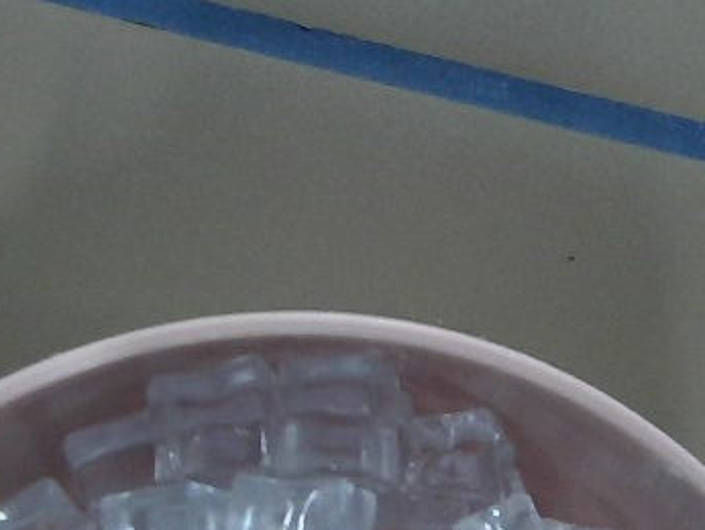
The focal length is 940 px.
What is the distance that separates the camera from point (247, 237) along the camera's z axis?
0.798 ft

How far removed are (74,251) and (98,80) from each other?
1.74 inches

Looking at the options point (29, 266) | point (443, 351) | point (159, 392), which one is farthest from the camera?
point (29, 266)

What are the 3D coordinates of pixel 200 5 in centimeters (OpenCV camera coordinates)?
(-3.9, -6.7, 24.0)

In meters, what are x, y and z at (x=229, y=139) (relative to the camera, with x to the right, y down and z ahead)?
(-0.032, -0.032, 0.242)

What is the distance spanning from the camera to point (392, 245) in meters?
0.247

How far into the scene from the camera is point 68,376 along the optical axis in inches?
5.65

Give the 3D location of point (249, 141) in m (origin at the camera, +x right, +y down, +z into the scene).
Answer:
(-0.027, -0.032, 0.243)

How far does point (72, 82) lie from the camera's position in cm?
23.8

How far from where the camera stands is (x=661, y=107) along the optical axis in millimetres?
252

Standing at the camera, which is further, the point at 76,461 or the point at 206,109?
the point at 206,109

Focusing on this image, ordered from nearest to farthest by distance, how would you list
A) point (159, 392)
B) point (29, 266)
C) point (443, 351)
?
point (443, 351), point (159, 392), point (29, 266)

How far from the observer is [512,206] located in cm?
24.9

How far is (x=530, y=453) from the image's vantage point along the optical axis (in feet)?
0.647

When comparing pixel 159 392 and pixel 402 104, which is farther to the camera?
pixel 402 104

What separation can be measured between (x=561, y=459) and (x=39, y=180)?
144mm

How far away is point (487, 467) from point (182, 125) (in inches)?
4.52

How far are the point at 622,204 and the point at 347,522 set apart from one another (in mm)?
119

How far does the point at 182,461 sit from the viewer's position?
18.6cm

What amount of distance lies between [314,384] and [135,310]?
77 millimetres

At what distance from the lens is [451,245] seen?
0.248 metres

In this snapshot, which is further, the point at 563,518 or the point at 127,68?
the point at 127,68

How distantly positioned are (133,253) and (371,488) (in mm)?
92
